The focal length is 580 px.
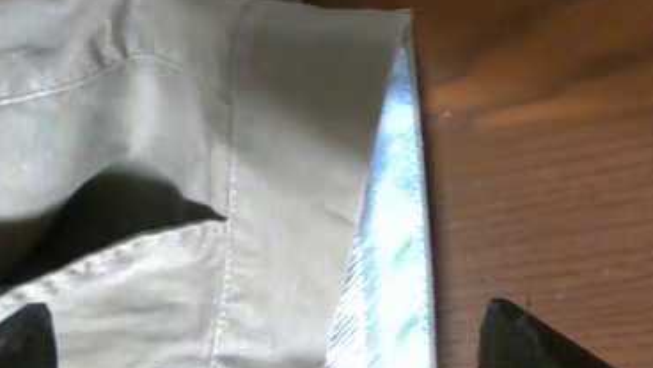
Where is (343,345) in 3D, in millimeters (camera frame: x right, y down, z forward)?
(5, 51, 189)

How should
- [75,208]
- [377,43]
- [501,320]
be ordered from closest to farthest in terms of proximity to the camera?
1. [501,320]
2. [377,43]
3. [75,208]

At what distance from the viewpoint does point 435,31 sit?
0.181m

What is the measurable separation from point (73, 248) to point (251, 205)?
0.214 ft

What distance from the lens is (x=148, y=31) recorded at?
162 millimetres

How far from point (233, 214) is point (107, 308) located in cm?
5.4

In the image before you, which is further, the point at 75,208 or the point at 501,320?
the point at 75,208

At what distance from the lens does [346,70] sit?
161mm

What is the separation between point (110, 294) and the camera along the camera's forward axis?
179 mm

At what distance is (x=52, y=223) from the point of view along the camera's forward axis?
18.1 centimetres

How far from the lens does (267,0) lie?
0.164 metres

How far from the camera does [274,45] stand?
0.160m

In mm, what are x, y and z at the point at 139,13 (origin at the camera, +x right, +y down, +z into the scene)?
(-55, -50, 161)

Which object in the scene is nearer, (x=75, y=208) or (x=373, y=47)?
(x=373, y=47)

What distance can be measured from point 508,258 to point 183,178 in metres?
0.105

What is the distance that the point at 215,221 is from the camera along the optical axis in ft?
0.564

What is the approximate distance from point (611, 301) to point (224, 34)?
0.469 feet

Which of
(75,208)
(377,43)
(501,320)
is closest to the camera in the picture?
(501,320)

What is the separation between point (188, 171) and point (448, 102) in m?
0.083

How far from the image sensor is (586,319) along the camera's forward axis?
0.192m

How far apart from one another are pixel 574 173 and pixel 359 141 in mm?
70

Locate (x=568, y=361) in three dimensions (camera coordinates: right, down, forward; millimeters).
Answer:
(31, 23, 81)
